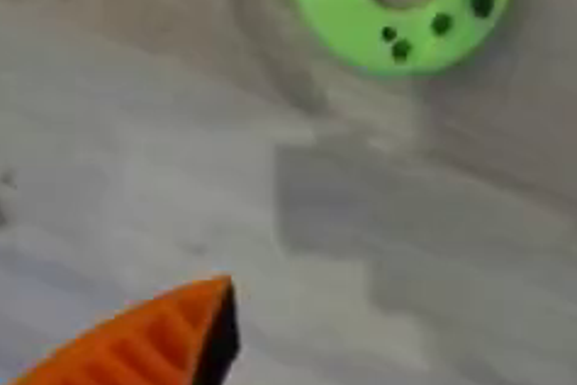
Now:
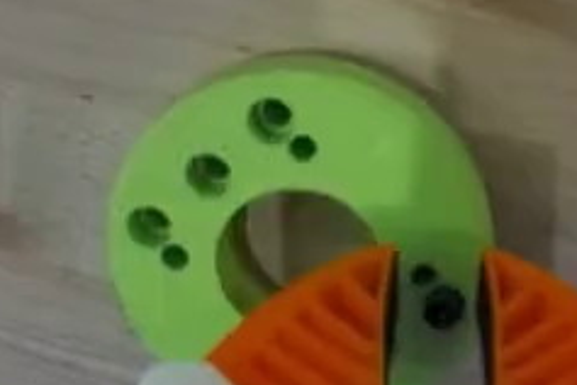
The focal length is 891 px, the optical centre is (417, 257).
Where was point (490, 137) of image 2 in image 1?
out of view
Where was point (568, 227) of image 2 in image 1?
out of view
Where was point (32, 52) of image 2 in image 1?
out of view
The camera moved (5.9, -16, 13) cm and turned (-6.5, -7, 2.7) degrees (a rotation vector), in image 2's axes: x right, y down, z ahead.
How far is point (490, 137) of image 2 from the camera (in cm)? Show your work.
In image 1: out of view, so can't triangulate
Estimated depth ≈ 21.1 cm
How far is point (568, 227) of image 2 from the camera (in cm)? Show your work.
In image 1: out of view, so can't triangulate
Estimated depth ≈ 22.0 cm
